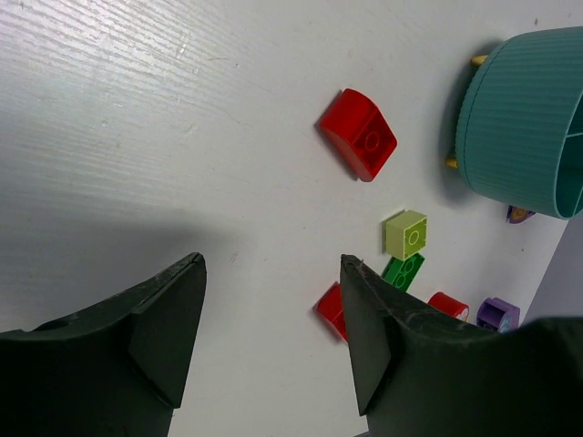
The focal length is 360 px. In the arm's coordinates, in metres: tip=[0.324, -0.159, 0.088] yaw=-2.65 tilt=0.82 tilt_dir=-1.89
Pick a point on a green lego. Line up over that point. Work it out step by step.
Green lego: at (399, 273)
Going straight down, the gripper lands at: (196, 214)
Gap right in the image ≈ 0.191 m
Gap up in the image ≈ -0.095 m
Image right, in the arm's axes = (cos(yaw), sin(yaw)) = (cos(-2.65), sin(-2.65)) = (-0.882, -0.472)
Image up, in the arm's axes = (-sin(yaw), cos(yaw)) = (0.472, -0.882)
Move = gap right × image right + gap up × image up = 0.191 × (-0.882, -0.472) + (-0.095) × (0.472, -0.882) = (-0.213, -0.006) m
Goal = tip + move = (0.324, -0.159) + (-0.213, -0.006) = (0.111, -0.165) m
Distance to move = √((-0.213)² + (-0.006)²) = 0.213 m
Lined up already (within 0.02 m)? 0.213 ≥ 0.02, so no
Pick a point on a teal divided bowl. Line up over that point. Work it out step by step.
Teal divided bowl: at (519, 136)
Going straight down, the gripper lands at: (196, 214)
Gap right in the image ≈ 0.218 m
Gap up in the image ≈ 0.037 m
Image right, in the arm's axes = (cos(yaw), sin(yaw)) = (cos(-2.65), sin(-2.65)) = (-0.882, -0.472)
Image up, in the arm's axes = (-sin(yaw), cos(yaw)) = (0.472, -0.882)
Move = gap right × image right + gap up × image up = 0.218 × (-0.882, -0.472) + 0.037 × (0.472, -0.882) = (-0.175, -0.136) m
Goal = tip + move = (0.324, -0.159) + (-0.175, -0.136) = (0.149, -0.295) m
Distance to move = √((-0.175)² + (-0.136)²) = 0.222 m
Lined up already (within 0.02 m)? 0.222 ≥ 0.02, so no
